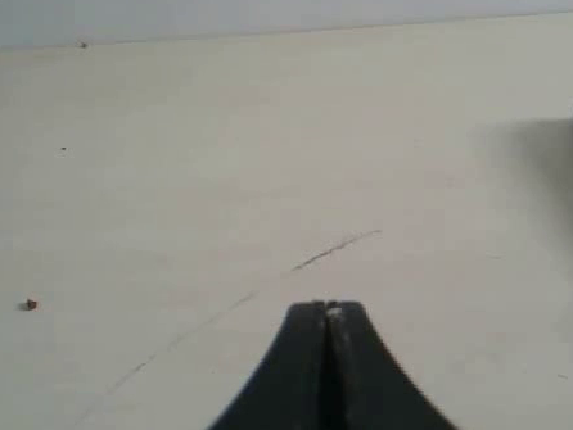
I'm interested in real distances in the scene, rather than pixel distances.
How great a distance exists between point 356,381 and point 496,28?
61.4cm

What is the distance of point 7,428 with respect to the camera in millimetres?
320

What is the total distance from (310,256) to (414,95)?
215 mm

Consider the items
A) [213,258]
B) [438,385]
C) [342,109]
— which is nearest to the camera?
[438,385]

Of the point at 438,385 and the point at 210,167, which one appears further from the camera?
the point at 210,167

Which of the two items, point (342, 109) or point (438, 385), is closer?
point (438, 385)

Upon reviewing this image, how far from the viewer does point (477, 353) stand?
32.3cm

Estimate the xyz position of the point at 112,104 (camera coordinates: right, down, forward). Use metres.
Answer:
(-0.154, -0.098, 0.566)

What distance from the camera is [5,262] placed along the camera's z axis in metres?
0.414

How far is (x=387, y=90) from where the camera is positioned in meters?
0.546

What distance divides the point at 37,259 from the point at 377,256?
0.700ft

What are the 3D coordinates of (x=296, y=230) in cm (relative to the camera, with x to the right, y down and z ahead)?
(0.6, 1.0, 41.2)

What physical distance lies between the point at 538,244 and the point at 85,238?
28.8cm

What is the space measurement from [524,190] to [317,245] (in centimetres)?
14.8

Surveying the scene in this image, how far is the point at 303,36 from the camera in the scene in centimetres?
64.9

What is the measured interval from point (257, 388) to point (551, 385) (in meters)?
0.261

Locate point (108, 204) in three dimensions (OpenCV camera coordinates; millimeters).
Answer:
(-124, -8, 452)

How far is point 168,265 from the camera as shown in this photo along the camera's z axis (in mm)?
398

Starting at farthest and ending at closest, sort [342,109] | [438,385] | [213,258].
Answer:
[342,109], [213,258], [438,385]

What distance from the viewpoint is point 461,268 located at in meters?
0.370

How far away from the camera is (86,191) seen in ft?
1.529

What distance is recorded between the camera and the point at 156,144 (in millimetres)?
508

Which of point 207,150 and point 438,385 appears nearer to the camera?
point 438,385
